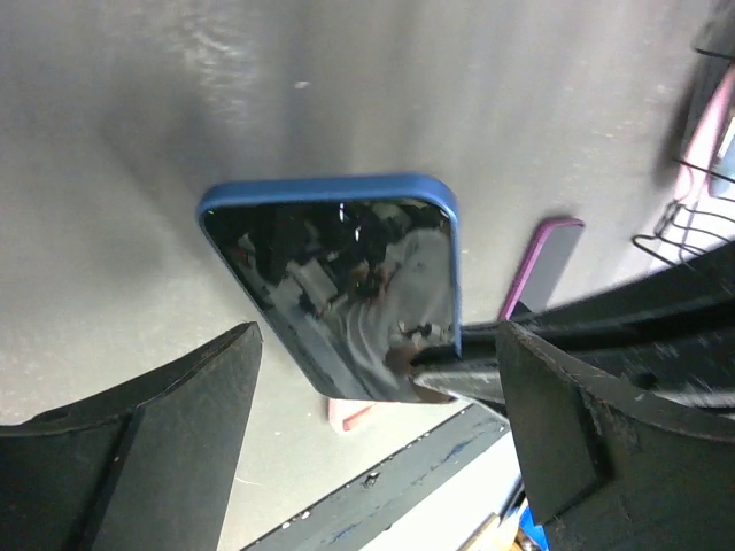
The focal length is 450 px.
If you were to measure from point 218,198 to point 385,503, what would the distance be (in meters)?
0.373

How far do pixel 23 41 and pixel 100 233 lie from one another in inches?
2.09

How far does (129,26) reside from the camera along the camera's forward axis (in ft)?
0.384

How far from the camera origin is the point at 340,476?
13.11 inches

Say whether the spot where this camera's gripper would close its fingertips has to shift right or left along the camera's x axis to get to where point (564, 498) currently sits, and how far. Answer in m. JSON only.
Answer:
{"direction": "right", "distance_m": 0.040}

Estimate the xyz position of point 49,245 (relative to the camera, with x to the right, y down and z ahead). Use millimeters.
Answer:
(-94, -9, 130)

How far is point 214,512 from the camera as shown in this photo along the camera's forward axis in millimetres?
110

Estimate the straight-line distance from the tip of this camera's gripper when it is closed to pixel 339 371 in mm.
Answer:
50

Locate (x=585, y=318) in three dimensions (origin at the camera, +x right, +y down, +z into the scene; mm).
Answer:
(77, 15, 163)

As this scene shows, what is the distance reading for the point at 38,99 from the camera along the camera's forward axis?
0.112 meters

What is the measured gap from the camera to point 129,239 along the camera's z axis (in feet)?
0.473

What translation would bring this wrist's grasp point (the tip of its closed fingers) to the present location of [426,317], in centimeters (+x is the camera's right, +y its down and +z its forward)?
(1.7, -0.5, 0.1)

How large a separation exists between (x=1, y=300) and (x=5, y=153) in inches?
1.70

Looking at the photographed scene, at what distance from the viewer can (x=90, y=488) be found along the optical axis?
0.209 ft

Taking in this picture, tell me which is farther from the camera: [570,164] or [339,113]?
[570,164]

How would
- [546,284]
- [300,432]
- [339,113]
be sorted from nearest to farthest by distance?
1. [339,113]
2. [300,432]
3. [546,284]

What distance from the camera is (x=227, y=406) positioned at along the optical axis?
4.69 inches

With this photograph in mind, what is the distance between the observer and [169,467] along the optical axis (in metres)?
0.087

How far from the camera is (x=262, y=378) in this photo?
22.1 cm

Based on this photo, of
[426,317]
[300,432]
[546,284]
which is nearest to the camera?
[426,317]

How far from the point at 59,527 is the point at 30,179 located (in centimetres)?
9.6

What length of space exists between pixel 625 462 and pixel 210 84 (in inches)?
5.66

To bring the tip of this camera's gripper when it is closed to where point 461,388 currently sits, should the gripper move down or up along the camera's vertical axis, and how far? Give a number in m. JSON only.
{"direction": "down", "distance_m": 0.026}

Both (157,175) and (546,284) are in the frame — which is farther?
(546,284)

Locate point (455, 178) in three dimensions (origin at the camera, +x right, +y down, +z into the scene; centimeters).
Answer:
(4.5, -5.4, 24.8)

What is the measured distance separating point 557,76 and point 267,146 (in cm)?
19.6
